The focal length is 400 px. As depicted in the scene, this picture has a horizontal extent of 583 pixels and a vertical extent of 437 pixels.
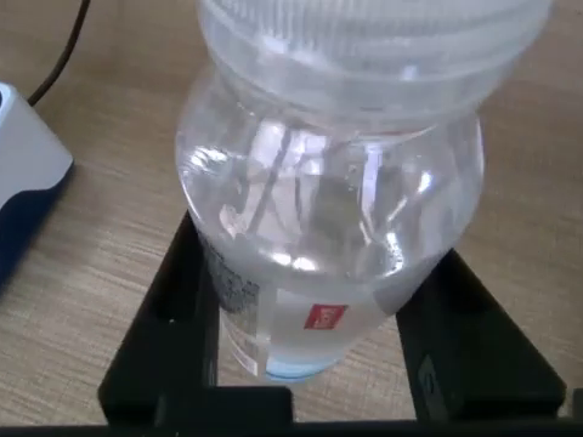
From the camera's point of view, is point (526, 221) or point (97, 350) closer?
point (97, 350)

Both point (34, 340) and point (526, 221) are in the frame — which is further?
point (526, 221)

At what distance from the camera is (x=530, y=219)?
26.3cm

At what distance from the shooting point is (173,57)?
0.309 metres

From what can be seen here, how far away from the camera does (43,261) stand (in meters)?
0.227

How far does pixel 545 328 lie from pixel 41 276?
29.2 cm

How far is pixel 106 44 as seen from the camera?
30.9cm

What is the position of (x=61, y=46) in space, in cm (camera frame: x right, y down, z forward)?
(-18.3, -13.7, 30.2)

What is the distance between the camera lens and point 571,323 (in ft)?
0.778

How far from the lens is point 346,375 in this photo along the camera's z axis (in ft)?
0.720

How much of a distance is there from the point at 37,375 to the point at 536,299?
0.283 metres

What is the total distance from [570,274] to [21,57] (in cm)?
41.2

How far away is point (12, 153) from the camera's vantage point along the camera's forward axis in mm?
192

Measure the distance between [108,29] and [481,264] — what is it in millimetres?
330

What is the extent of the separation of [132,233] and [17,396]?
104mm

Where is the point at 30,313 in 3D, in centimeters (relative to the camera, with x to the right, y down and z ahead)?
(-14.6, 5.4, 21.3)

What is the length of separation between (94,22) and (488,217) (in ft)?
1.107

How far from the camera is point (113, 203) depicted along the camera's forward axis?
0.817 feet

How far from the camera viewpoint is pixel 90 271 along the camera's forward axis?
228mm

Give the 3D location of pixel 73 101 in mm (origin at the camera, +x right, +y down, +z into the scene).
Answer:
(-160, -86, 281)
